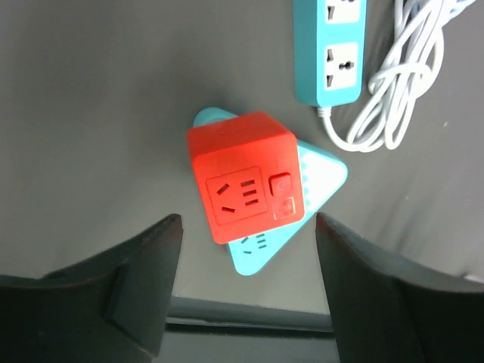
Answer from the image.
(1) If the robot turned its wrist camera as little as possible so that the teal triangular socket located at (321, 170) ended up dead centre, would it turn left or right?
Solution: right
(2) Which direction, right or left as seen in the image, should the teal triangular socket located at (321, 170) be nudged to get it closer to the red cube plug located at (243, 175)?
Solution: left
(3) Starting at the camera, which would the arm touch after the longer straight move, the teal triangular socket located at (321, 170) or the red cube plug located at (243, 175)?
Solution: the teal triangular socket
